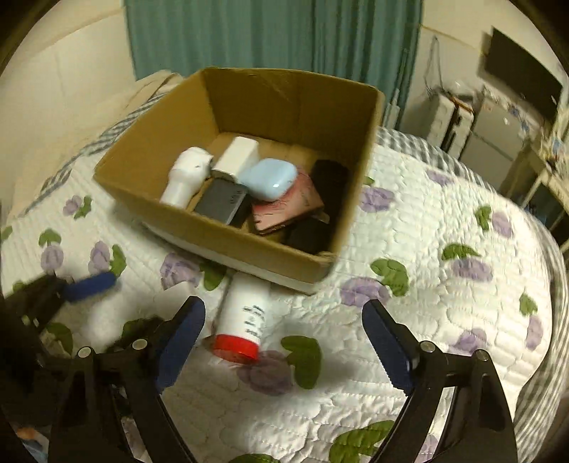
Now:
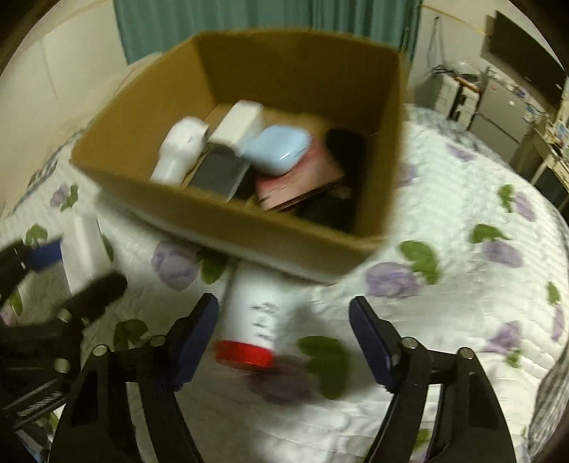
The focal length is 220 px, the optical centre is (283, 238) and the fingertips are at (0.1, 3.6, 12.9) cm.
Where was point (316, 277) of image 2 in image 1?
[298, 288]
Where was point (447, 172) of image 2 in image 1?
[425, 197]
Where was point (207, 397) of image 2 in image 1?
[202, 385]
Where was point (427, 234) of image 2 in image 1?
[400, 253]
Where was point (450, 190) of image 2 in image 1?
[426, 213]
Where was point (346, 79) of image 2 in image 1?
[332, 115]
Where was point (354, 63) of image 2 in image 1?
[339, 101]
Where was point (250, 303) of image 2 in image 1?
[243, 306]
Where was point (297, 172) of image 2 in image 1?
[286, 199]
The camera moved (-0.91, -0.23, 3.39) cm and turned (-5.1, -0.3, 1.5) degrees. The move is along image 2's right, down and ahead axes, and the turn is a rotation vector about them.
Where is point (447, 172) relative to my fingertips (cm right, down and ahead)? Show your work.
Same point in image 1: (425, 197)
Lens distortion: too large to triangulate
Depth ≈ 18.5 cm
Right of the camera ≈ 18.0 cm
Down from the camera ≈ -7.3 cm
Offset = (right, down, depth) − fingertips = (18.0, -7.3, 18.5) − (0.1, 3.6, 12.9) = (17.9, -10.9, 5.6) cm
Would the fingertips close on that exact spot? no
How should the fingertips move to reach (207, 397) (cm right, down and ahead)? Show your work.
Same point in image 1: (202, 385)
Lens distortion: too large to triangulate
Depth ≈ 11.8 cm
Right of the camera ≈ -5.4 cm
Down from the camera ≈ 11.2 cm
Offset = (right, down, depth) − fingertips = (-5.4, 11.2, 11.8) − (0.1, 3.6, 12.9) = (-5.5, 7.6, -1.1) cm
Would the fingertips close on that exact spot? no
